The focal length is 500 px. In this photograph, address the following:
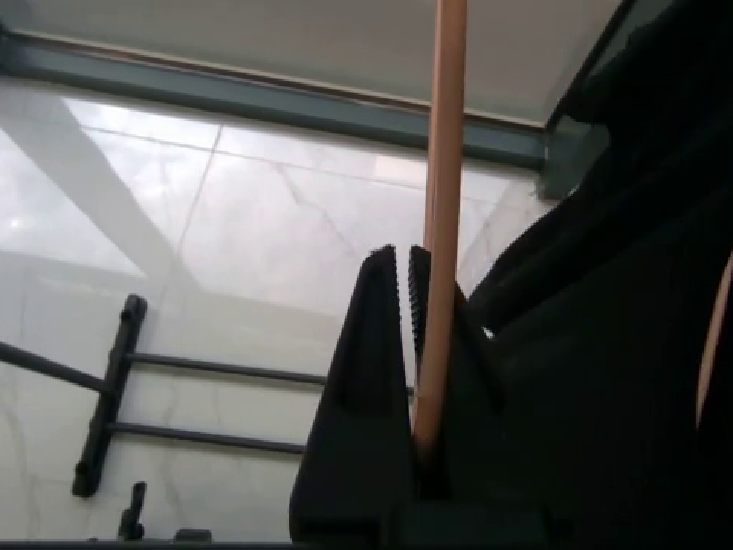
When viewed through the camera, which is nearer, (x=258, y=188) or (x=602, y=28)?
(x=602, y=28)

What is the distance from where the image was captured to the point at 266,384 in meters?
1.011

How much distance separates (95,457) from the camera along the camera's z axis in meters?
0.922

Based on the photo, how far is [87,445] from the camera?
922 mm

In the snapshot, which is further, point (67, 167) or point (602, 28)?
point (67, 167)

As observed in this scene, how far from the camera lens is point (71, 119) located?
1.095 meters

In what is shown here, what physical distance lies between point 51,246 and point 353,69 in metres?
0.747

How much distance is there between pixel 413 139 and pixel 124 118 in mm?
659

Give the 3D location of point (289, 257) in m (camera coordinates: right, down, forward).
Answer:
(-0.168, -0.039, 1.075)

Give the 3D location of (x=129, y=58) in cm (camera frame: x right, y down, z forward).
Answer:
(-53.2, -48.4, 108.7)

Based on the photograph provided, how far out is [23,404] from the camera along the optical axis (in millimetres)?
954

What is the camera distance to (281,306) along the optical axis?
1.049 meters

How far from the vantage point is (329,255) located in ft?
3.559

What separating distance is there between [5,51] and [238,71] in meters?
0.528

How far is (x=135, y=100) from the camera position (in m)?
1.117

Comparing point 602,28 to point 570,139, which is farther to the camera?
point 570,139

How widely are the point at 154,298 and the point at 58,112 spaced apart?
1.622 feet

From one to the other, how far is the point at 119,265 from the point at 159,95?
15.43 inches

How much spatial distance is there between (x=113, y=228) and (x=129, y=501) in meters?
0.557

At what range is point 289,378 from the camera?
3.312 feet

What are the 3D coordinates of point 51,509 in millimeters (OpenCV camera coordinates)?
(-598, 445, 914)
